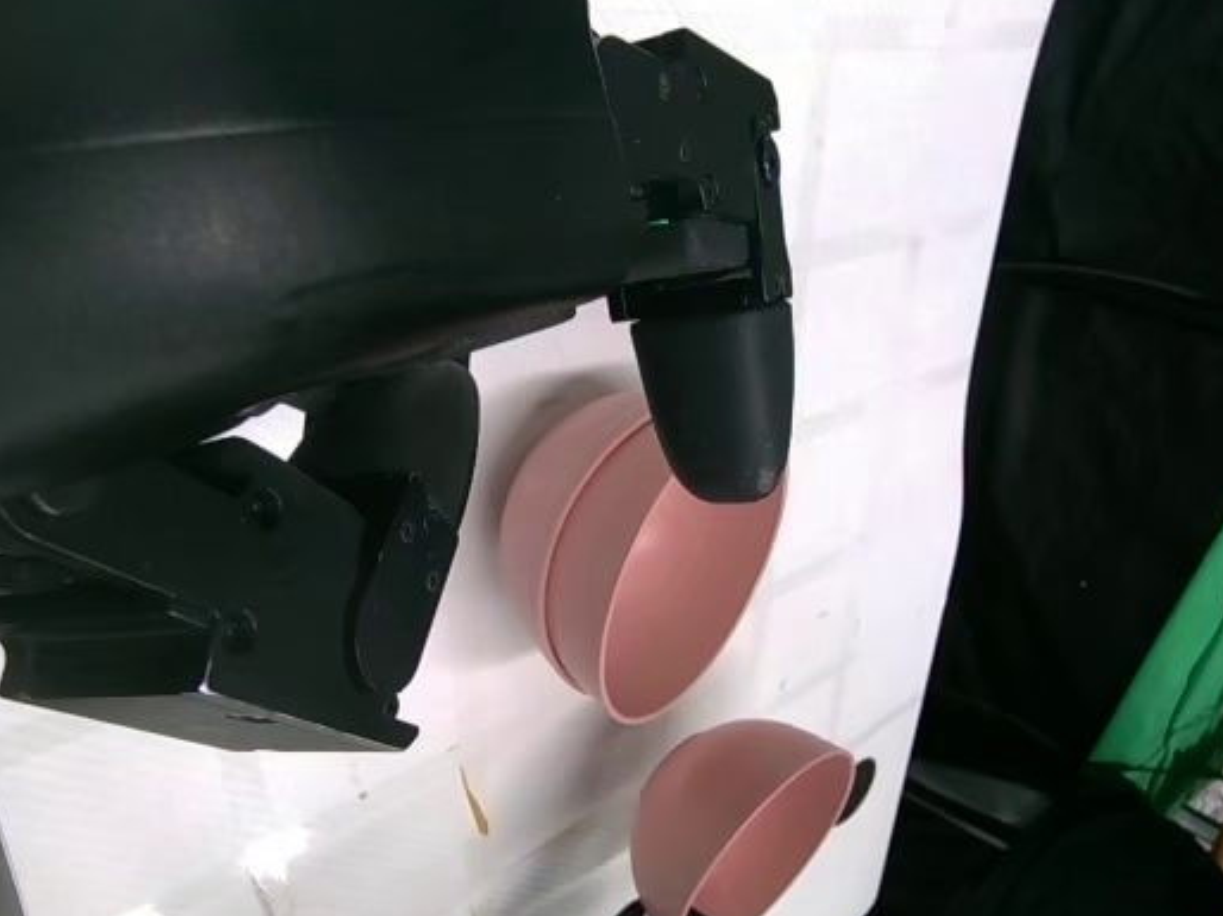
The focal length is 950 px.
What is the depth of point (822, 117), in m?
0.397
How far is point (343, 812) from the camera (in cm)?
36.2
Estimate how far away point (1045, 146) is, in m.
0.815
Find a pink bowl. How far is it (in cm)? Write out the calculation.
Position in the image: (743, 802)
Edges: (649, 915), (803, 731)
Apparent span = sqrt((803 - 649)**2 + (915 - 731)**2) = 240 px
Physical span ~ 10.7 cm
Depth = focal length * physical span / apparent span = 950 * 10.7 / 240 = 42.4 cm
